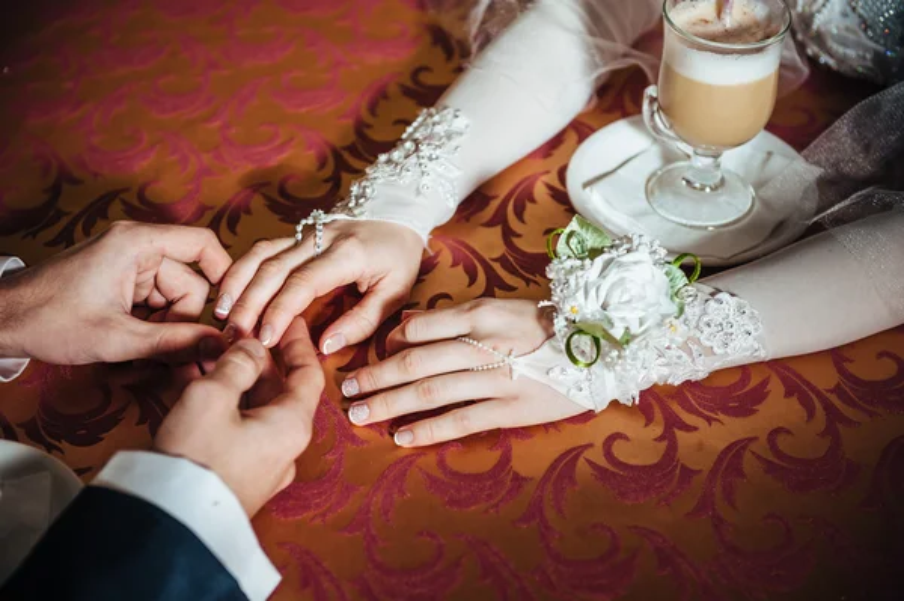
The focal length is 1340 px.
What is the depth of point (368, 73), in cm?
115.3
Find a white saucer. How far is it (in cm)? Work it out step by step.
Location: (642, 155)
Opposite edges: (567, 176), (811, 210)
Apparent size = sqrt((811 - 567)**2 + (210 - 176)**2) = 246 px
Actual size ~ 18.5 cm
Distance = focal length * actual size / apparent size = 1340 * 18.5 / 246 = 100.8 cm
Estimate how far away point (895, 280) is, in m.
0.898
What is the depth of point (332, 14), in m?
1.223
